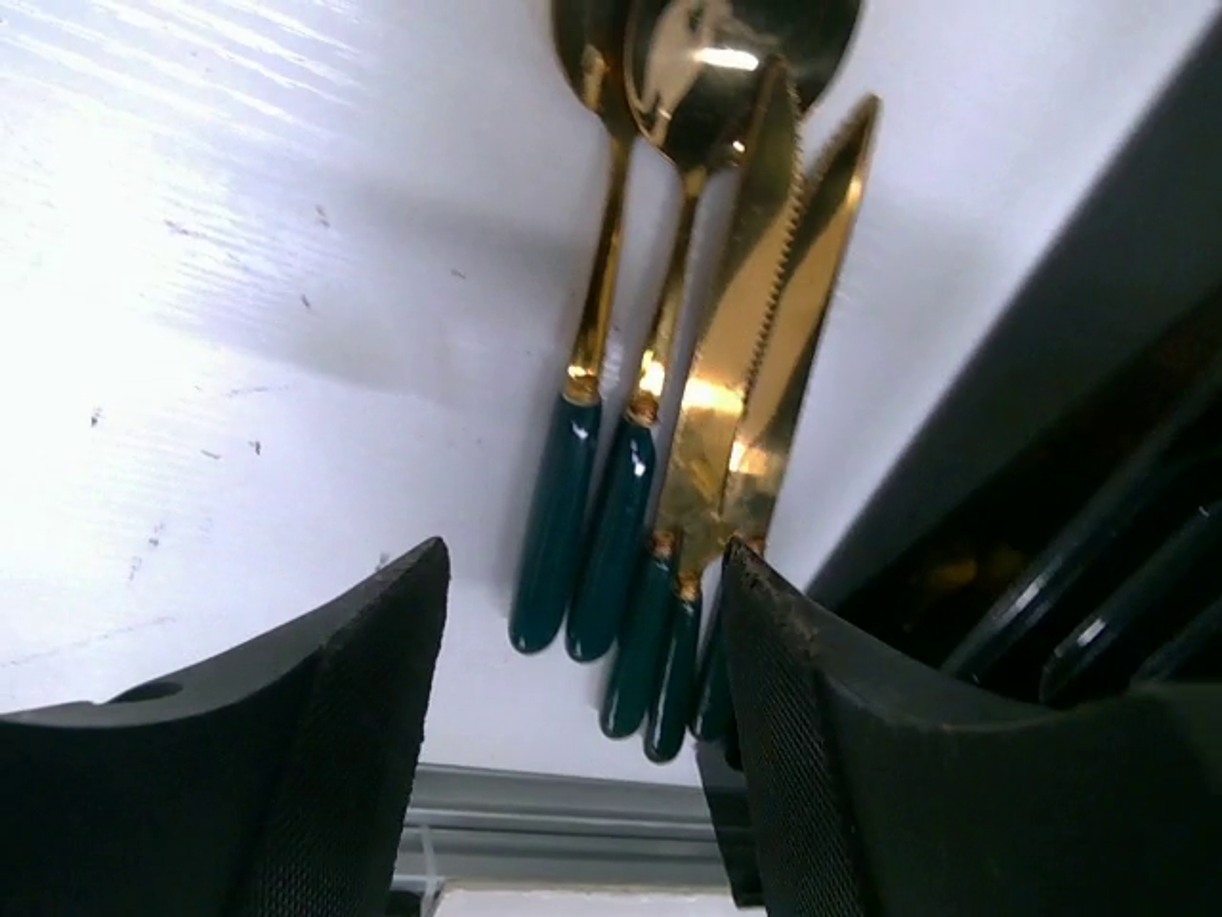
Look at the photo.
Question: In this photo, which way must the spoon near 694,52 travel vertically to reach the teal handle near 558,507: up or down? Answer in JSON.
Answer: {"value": "down"}

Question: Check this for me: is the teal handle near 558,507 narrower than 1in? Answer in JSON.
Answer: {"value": true}

